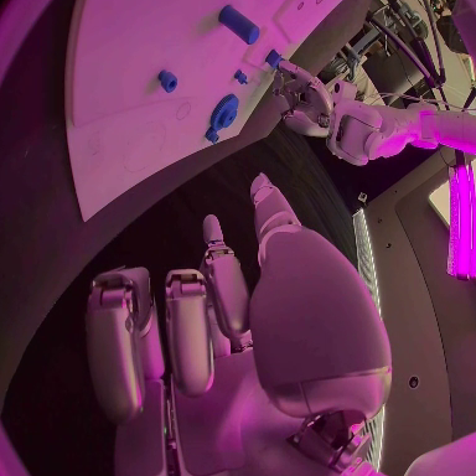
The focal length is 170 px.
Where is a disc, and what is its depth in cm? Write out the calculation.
Position in the image: (223, 114)
Endpoints: (214, 128), (236, 96)
Size in the image = sqrt((236 - 214)**2 + (128 - 96)**2) = 39 px
Real size ~ 5.8 cm
Depth = focal length * real size / size in the image = 170 * 5.8 / 39 = 25.3 cm
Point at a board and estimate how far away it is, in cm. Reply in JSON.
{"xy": [124, 141], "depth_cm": 12.5}
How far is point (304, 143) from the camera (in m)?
2.311
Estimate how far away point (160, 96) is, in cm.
11.3
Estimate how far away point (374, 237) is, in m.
1.830
